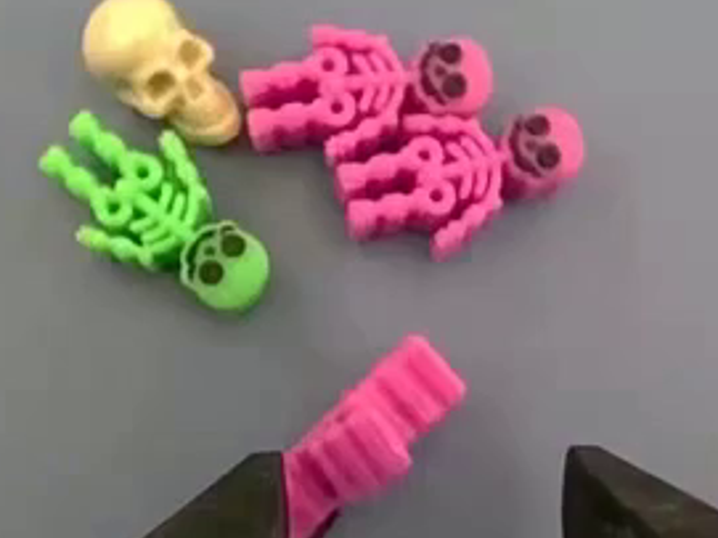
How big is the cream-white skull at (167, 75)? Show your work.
Actual size ≈ 2.5 cm
Endpoints: (99, 7), (230, 139)
Apparent size = √((230 − 99)² + (139 − 7)²) = 186 px
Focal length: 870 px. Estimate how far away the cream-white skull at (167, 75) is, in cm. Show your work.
Distance from the camera = focal length × actual size / apparent size = 870 × 2.5 / 186 = 11.7 cm
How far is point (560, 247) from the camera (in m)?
0.129
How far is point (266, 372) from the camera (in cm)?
12.6
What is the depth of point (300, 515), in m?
0.121
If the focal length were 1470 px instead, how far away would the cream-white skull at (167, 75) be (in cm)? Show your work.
Distance from the camera = focal length × actual size / apparent size = 1470 × 2.5 / 186 = 19.8 cm
